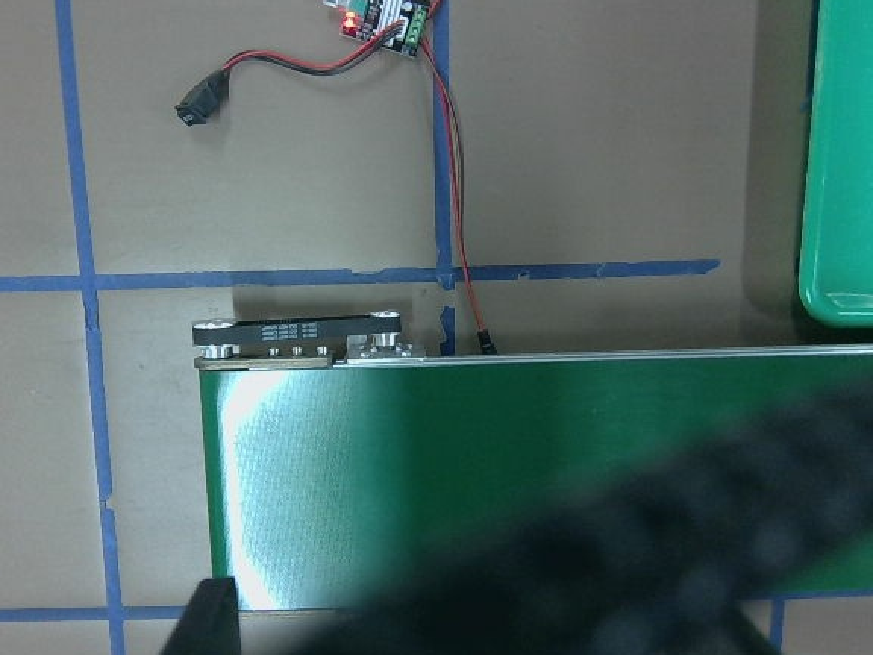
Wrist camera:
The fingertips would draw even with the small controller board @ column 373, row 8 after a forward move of 31.1 centimetres.
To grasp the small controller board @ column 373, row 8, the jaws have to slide left.
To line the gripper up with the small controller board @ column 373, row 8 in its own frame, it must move 23.2 centimetres up.
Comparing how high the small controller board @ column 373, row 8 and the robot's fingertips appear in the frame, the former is higher.
